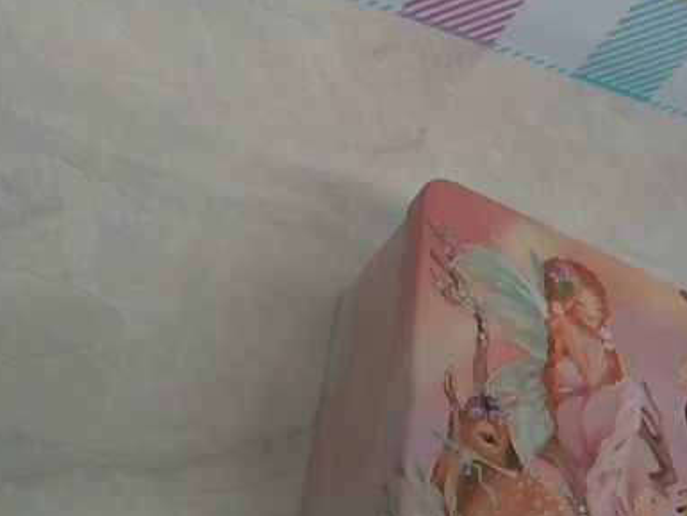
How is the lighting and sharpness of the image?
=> The lighting is rather dim and the image is a little soft.
Who is nearer to the camera, the pink illustrated tin at (571, 447) or point (341, 127)?
=> The pink illustrated tin at (571, 447).
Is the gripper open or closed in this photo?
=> I can't tell, because no gripper fingers or jaws are visible.
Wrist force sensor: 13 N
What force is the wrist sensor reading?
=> The wrist sensor is reading 13 N.
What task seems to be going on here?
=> The task isn't clear, though the camera may be approaching the box with the fairy picture.
How much is the distance from point (422, 141) to point (534, 229) in m?
=> 0.164 m.
Could you tell me how far apart point (555, 332) and the pink illustrated tin at (571, 447) really are in m?
=> 0.045 m.
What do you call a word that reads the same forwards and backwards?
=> A palindrome
